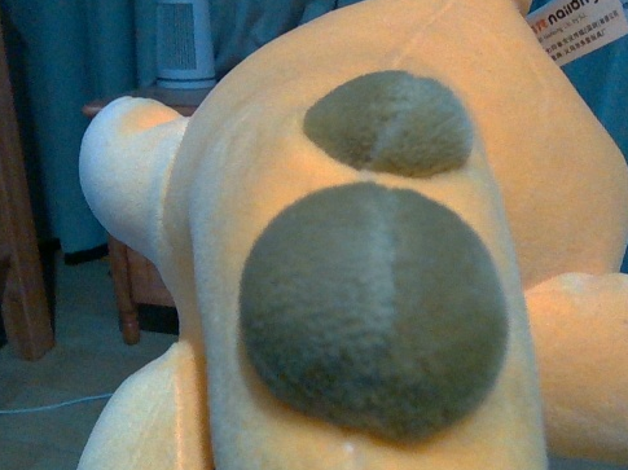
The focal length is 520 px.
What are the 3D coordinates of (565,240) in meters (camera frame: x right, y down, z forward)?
(0.055, 0.001, 0.116)

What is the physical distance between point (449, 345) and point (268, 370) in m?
0.018

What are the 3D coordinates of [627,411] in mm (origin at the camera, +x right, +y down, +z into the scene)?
(59, 33, 101)

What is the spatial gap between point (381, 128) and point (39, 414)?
1.031 m

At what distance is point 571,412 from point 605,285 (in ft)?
0.091

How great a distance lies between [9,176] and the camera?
2.831 ft

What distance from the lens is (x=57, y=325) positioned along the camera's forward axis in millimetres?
1136

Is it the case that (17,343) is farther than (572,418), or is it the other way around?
(17,343)

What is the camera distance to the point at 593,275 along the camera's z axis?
116mm

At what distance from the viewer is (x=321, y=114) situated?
6.9 centimetres

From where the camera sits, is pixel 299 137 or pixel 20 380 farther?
pixel 20 380

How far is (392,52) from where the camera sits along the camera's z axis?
0.110 m

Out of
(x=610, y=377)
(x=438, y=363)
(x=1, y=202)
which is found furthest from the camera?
(x=1, y=202)

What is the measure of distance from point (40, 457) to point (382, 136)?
95.3cm

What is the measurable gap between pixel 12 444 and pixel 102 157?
901 mm

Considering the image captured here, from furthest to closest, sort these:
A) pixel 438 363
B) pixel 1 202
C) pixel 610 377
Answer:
pixel 1 202, pixel 610 377, pixel 438 363

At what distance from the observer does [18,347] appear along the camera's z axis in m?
1.011

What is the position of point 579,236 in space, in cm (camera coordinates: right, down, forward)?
(5.9, 0.0, 11.8)

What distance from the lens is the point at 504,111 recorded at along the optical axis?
4.58 inches

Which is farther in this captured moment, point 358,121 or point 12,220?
point 12,220

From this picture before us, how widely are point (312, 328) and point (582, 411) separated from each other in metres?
0.078

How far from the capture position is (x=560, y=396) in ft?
0.340

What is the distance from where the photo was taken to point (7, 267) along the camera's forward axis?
3.045ft
